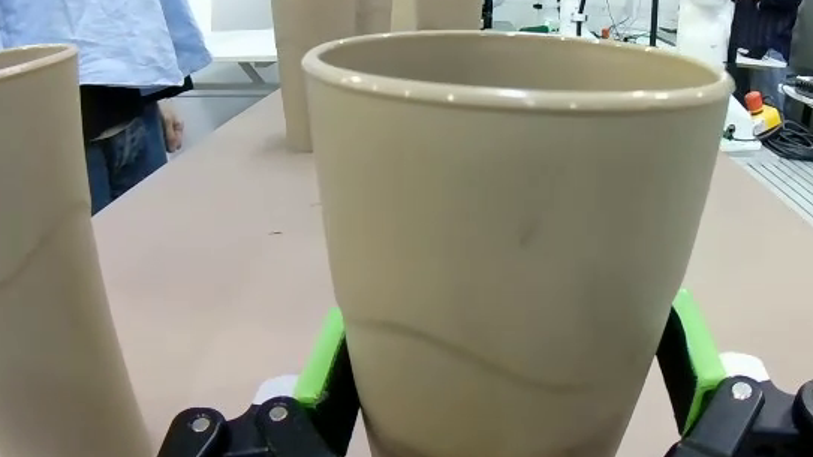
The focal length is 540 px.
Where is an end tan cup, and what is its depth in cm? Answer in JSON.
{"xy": [439, 8], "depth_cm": 62.2}
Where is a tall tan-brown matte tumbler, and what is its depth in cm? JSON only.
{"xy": [56, 408], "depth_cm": 12.4}
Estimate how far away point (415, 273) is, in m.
0.074
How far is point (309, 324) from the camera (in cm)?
27.5
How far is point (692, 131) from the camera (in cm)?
6.8
